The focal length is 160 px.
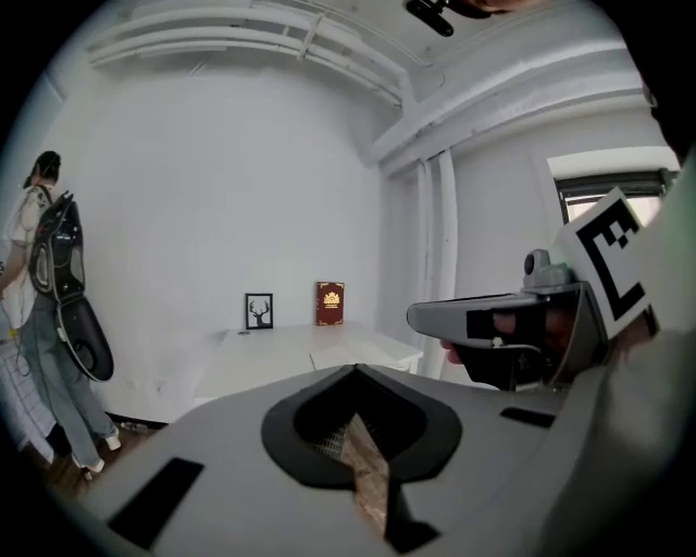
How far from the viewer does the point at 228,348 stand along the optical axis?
22.15 inches

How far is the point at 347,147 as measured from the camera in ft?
3.602

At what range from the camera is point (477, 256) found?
2.965 feet

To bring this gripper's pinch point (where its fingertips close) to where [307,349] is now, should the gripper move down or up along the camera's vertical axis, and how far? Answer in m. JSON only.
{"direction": "down", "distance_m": 0.235}

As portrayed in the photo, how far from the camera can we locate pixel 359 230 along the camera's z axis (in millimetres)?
1175

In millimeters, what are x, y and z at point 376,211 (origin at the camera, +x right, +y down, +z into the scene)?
(212, -564, 1249)

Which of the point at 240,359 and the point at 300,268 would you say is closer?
the point at 240,359

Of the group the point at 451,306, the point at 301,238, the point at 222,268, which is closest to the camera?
the point at 451,306

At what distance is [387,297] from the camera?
1.330m

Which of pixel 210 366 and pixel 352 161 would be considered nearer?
pixel 210 366

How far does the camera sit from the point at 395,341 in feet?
2.581

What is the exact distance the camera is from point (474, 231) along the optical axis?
0.910 metres

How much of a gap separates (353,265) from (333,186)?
58.7cm

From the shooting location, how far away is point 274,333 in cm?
80.1

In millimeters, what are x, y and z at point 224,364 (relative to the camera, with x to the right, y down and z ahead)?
(-434, 288, 449)

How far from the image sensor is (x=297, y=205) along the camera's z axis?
3.101 ft

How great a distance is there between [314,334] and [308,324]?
7.15 inches

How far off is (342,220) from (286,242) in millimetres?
414

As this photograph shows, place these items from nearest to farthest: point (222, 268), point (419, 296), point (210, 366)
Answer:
point (210, 366) < point (222, 268) < point (419, 296)

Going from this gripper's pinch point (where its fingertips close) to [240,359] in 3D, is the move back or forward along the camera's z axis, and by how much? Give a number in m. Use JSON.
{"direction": "forward", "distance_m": 0.393}

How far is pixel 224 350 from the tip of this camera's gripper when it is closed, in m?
0.711

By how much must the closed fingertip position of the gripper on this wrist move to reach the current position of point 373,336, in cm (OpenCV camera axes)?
(11.6, 24.2, 74.0)

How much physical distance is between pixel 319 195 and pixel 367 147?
71.3cm

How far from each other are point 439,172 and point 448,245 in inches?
23.24

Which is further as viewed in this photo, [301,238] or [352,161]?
[352,161]

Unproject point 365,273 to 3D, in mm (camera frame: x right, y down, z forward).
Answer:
(116, -60, 1214)

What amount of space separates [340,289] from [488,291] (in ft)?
3.112
